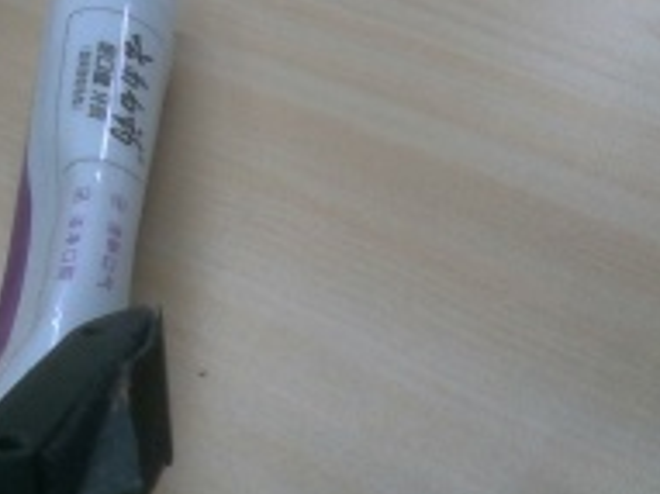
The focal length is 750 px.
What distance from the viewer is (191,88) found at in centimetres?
19.4

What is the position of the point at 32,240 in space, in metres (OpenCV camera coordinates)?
(-0.056, -0.001, 0.144)

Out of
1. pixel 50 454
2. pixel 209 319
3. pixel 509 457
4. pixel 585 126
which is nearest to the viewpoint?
pixel 50 454

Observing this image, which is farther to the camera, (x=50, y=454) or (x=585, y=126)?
(x=585, y=126)

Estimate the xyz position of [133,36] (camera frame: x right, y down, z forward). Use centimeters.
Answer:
(-4.2, -4.4, 16.4)

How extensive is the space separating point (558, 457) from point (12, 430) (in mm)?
98

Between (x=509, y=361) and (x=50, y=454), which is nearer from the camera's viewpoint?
(x=50, y=454)

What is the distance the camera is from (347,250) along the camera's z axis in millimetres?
162

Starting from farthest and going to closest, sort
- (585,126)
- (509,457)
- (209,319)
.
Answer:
(585,126) > (209,319) > (509,457)

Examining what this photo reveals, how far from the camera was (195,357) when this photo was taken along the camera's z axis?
0.15 metres

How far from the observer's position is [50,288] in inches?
5.00

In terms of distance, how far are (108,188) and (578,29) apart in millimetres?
126

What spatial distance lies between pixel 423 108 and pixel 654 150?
0.177 ft

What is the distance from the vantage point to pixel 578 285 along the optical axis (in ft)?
0.50

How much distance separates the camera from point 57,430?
68mm

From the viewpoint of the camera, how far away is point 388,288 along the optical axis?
15.6 cm

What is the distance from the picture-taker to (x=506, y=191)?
16.7 centimetres

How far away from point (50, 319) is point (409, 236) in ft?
0.26

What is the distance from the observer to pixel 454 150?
0.574 ft

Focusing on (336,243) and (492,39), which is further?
(492,39)

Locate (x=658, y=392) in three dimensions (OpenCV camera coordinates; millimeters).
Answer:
(62, 27, 138)

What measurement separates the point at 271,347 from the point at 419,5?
10.6 centimetres
